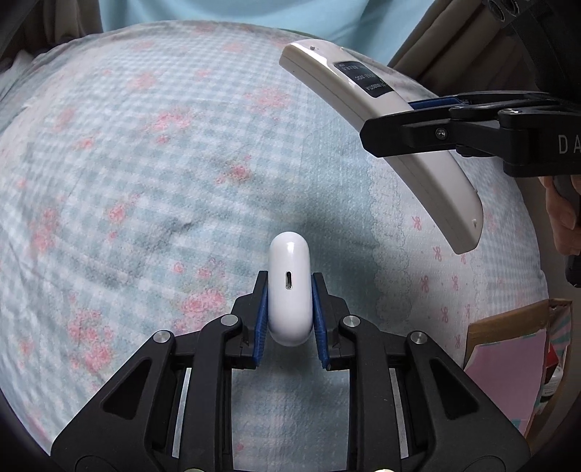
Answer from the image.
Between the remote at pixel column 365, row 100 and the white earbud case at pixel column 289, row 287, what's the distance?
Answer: 9.4 centimeters.
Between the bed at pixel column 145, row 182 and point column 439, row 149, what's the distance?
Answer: 18.3 centimeters.
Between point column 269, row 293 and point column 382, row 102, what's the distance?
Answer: 10.8 centimeters.
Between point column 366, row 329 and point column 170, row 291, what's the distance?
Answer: 11.2 centimeters.
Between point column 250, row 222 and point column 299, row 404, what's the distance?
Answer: 12.8 centimeters.
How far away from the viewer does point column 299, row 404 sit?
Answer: 10.5 centimeters.
